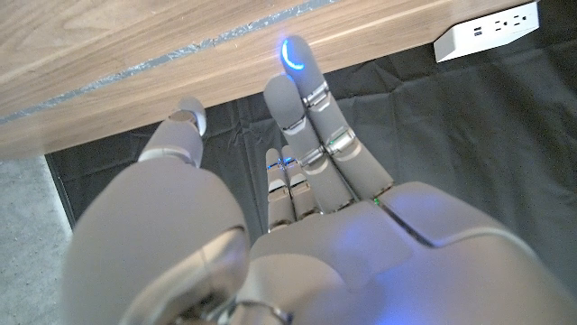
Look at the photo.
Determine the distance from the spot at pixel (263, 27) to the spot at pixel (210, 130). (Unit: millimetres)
About 378 millimeters
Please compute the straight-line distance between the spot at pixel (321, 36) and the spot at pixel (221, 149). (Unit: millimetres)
About 393 millimeters
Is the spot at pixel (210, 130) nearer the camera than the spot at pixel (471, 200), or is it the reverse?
The spot at pixel (471, 200)
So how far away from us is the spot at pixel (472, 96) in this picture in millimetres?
About 446 millimeters
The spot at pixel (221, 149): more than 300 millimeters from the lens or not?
Yep
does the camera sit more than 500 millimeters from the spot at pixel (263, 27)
Nope
